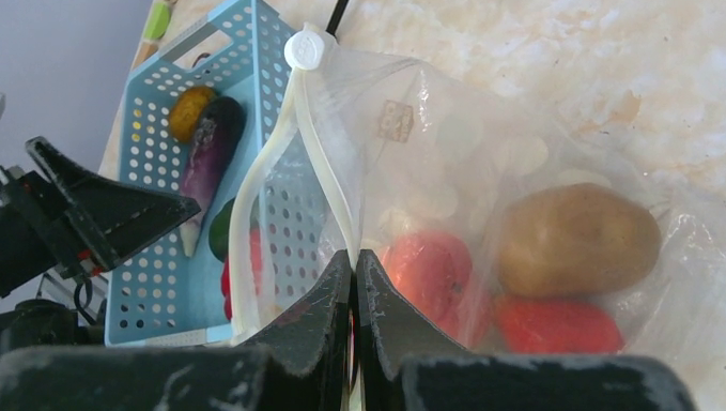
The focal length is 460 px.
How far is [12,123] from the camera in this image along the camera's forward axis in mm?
637

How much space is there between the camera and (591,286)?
24.7cm

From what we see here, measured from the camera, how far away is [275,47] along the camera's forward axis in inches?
15.94

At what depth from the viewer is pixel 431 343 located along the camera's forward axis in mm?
78

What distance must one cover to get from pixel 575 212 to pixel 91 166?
0.723 meters

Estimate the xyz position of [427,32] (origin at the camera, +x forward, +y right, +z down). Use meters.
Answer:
(0.382, 0.054, -0.144)

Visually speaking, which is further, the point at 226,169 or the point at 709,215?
the point at 226,169

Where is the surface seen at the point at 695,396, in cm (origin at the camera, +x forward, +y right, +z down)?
(23.6, 17.1, 9.8)

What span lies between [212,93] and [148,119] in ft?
0.255

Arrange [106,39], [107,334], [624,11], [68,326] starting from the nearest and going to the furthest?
[624,11] < [107,334] < [68,326] < [106,39]

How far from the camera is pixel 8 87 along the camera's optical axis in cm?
62.7

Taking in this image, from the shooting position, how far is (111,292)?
429 millimetres

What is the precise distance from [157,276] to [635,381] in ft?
1.628

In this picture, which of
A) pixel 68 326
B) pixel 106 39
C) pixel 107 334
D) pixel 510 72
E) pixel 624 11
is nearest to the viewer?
pixel 624 11

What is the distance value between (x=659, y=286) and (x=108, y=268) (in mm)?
347

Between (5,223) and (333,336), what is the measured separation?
0.321 meters

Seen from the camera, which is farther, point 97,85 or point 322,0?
point 97,85

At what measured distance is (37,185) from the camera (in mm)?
312

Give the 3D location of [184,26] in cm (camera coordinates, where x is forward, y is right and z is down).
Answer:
(62.1, -24.2, -24.3)

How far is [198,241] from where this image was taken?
498mm

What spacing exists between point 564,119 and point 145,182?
0.408 m

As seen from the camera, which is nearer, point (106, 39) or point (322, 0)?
point (322, 0)

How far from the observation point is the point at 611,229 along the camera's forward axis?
0.773ft
